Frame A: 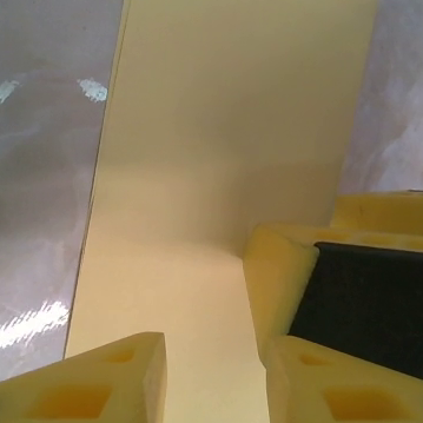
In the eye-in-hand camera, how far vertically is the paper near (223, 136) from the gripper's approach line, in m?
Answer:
Up by 0.020 meters.
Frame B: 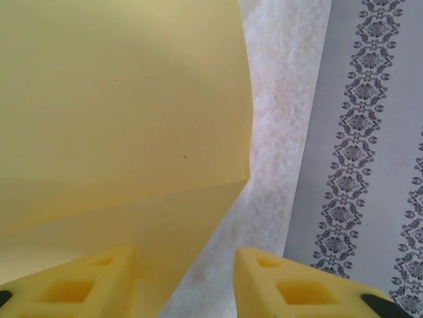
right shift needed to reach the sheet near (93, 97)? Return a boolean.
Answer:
False
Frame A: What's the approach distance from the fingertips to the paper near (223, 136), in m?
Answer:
0.074 meters.
